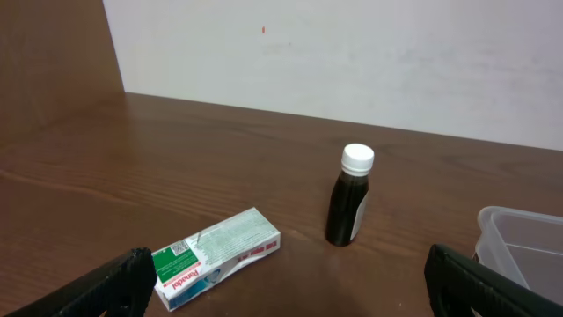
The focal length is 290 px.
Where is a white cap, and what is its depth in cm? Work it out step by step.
Pixel: (358, 153)
Opposite edges: (341, 159), (373, 159)
Apparent span = 373 - 341 = 32 px
Actual span ≈ 2.9 cm
Depth = focal length * actual span / apparent span = 290 * 2.9 / 32 = 26.3 cm
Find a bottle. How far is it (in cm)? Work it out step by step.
Pixel: (348, 197)
Opposite edges: (332, 192), (366, 198)
Apparent span = sqrt((366 - 332)^2 + (198 - 192)^2) = 35 px
Actual span ≈ 3.4 cm
Depth = focal length * actual span / apparent span = 290 * 3.4 / 35 = 28.2 cm
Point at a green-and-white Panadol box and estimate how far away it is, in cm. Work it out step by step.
Pixel: (198, 261)
Opposite edges: (200, 232), (226, 277)
Apparent span = sqrt((226 - 200)^2 + (277 - 232)^2) = 52 px
Actual span ≈ 5.0 cm
Depth = focal length * actual span / apparent span = 290 * 5.0 / 52 = 27.9 cm
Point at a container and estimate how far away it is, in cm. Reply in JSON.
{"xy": [519, 247], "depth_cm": 22.3}
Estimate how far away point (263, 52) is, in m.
0.573
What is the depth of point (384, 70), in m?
0.537
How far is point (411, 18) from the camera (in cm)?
48.6
